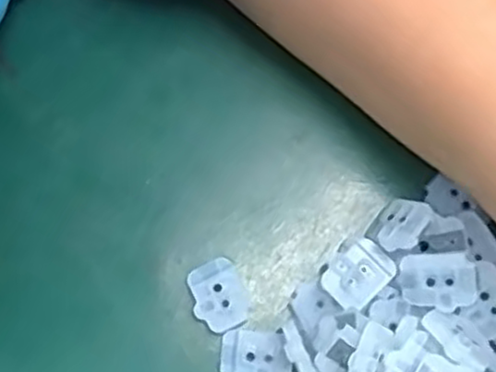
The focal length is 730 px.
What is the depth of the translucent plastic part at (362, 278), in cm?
22.4
